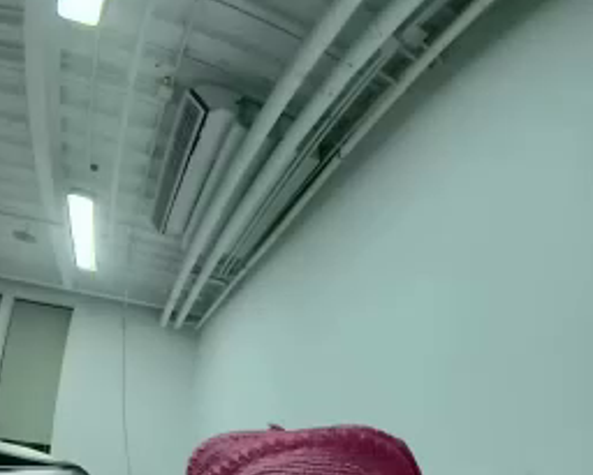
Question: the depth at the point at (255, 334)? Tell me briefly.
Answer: Its depth is about 8.2 feet.

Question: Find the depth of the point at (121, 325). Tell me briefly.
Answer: About 13.2 feet.

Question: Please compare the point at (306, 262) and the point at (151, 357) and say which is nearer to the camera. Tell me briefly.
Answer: The point at (306, 262) is the nearer one.

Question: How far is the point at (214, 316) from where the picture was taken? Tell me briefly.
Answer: Roughly 12.4 feet from the viewpoint.

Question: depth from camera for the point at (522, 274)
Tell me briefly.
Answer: Maybe 2.8 feet.

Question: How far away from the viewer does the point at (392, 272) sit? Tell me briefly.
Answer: I'd estimate 4.5 feet.

